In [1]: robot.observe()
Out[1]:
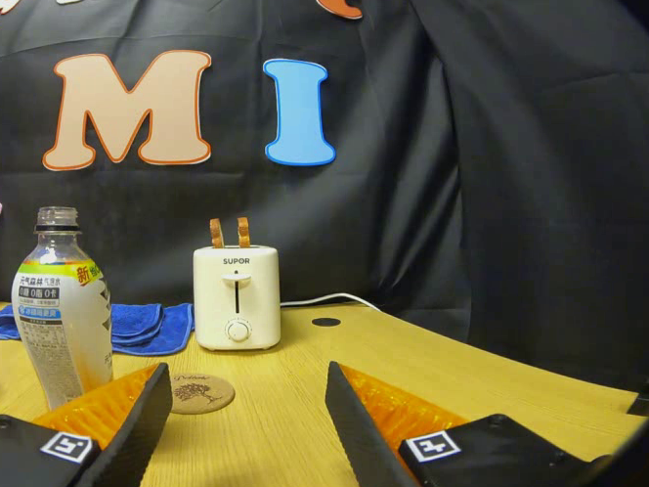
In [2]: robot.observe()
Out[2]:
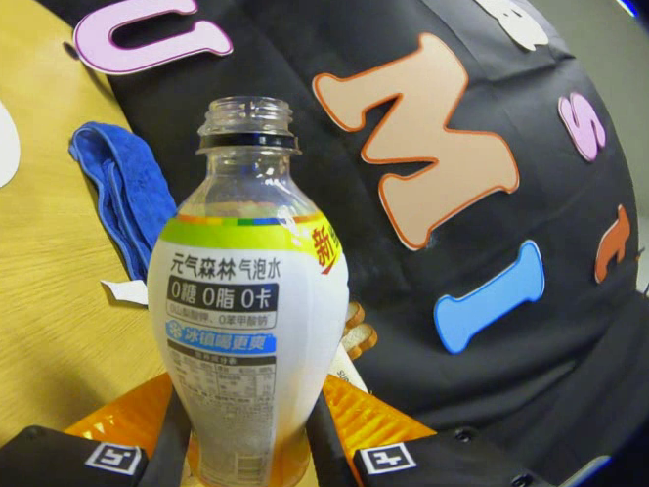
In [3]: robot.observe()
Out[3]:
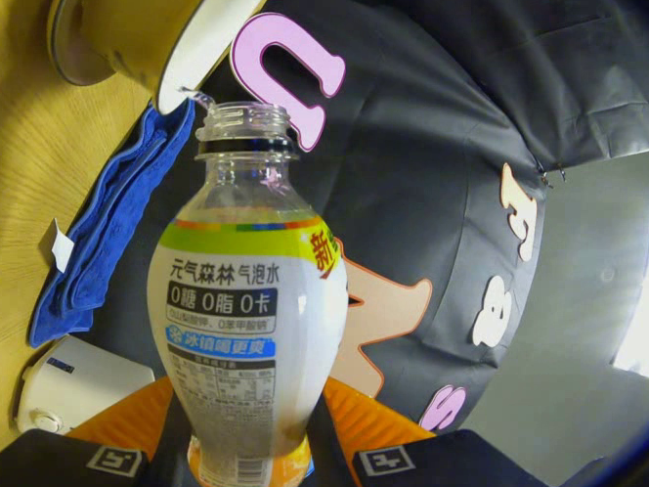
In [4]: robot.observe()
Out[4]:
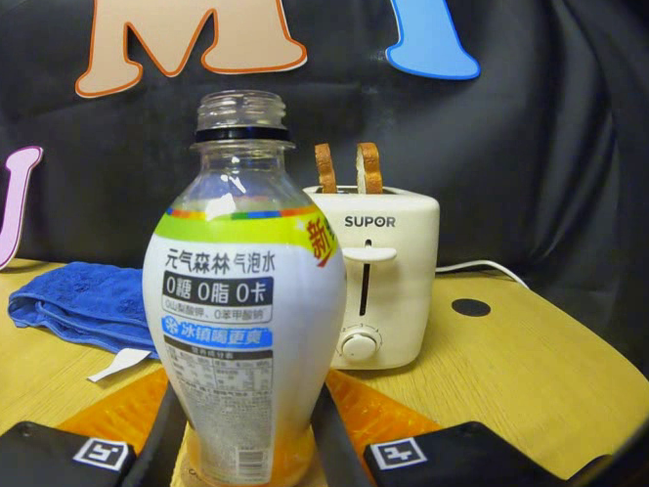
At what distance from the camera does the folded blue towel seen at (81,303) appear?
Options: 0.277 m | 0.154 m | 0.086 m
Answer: 0.277 m
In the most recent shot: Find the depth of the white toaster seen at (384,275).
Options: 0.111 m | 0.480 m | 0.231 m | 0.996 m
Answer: 0.231 m
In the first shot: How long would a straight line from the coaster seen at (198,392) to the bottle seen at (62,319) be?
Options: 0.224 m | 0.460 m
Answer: 0.224 m
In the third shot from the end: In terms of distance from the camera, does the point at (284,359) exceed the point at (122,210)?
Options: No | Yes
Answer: No
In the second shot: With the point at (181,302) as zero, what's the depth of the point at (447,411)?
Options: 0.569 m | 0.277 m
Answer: 0.569 m
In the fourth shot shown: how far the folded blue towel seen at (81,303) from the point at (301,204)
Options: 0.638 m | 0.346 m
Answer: 0.346 m
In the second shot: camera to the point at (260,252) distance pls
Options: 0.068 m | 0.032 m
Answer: 0.068 m
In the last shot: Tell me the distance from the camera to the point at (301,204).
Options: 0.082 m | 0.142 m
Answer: 0.082 m
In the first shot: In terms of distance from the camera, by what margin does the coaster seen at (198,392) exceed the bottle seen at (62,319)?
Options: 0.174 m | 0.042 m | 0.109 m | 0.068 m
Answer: 0.174 m
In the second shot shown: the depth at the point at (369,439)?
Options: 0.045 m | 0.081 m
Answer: 0.081 m
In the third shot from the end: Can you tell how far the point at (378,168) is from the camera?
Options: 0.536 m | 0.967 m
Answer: 0.536 m
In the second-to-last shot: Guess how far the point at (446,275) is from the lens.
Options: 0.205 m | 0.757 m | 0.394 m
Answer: 0.757 m
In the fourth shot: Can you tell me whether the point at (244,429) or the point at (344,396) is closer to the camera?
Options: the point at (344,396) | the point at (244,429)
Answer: the point at (244,429)
